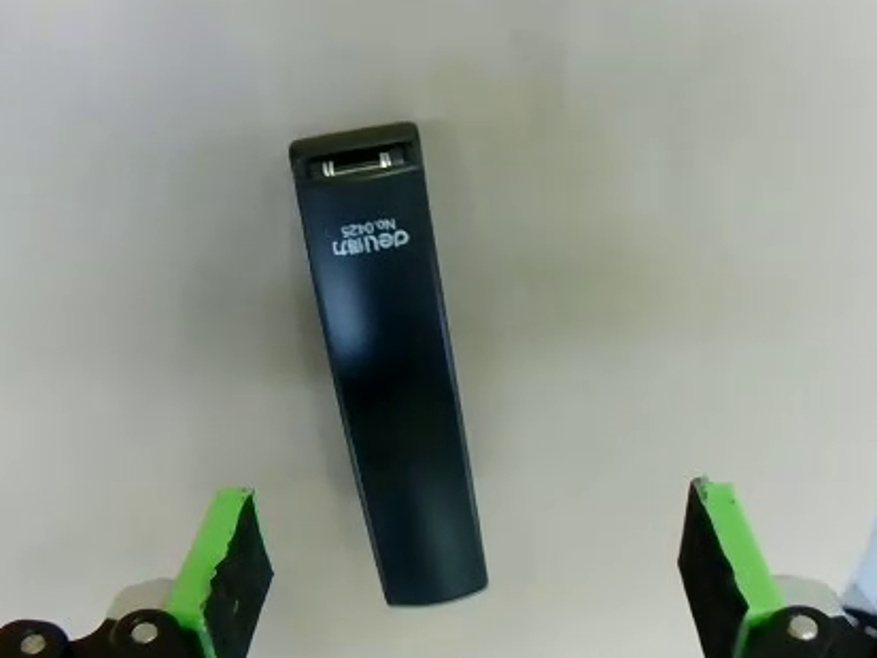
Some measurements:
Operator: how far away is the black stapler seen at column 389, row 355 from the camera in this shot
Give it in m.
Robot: 0.168 m
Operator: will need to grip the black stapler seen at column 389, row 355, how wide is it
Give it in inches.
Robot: 1.1 in
